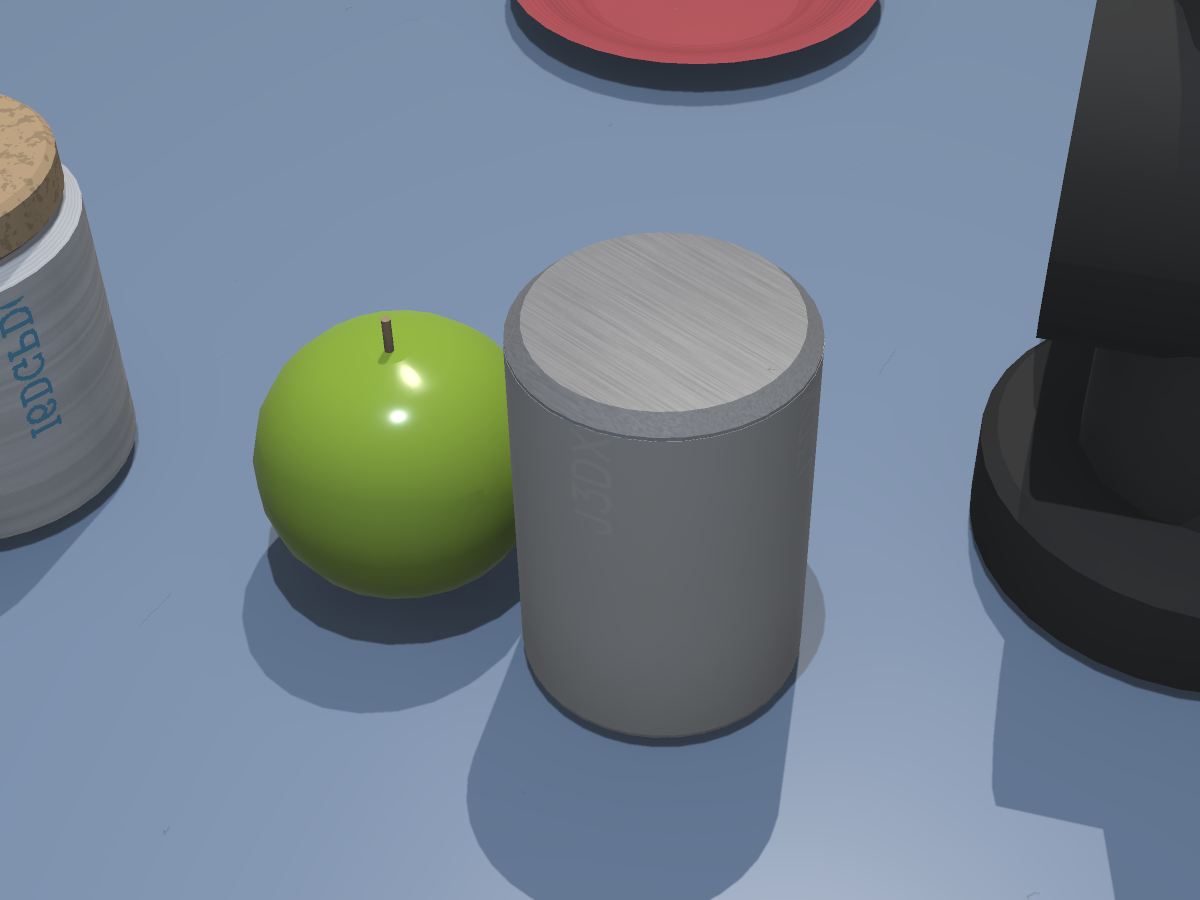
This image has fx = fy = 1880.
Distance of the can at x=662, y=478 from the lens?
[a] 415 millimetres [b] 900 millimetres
a
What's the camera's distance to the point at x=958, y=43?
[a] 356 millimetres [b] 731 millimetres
b
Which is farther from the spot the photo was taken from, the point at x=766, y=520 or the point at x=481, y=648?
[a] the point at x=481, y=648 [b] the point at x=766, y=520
a
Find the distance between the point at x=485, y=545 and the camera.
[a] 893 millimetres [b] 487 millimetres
b
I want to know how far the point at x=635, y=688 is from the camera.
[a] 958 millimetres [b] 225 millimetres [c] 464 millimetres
c
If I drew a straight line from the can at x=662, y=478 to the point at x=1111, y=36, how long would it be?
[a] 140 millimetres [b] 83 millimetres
a
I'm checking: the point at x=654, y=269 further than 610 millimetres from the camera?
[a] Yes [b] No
b
